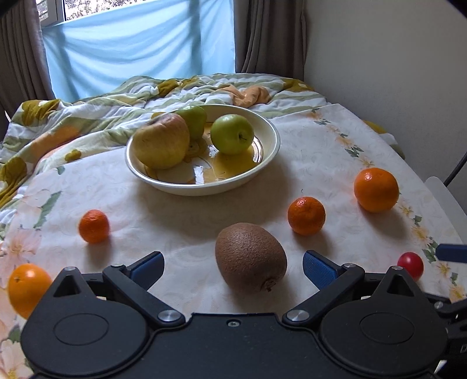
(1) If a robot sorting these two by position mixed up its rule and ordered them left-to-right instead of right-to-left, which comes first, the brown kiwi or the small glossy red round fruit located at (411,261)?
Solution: the brown kiwi
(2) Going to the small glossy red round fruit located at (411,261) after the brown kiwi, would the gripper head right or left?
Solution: right
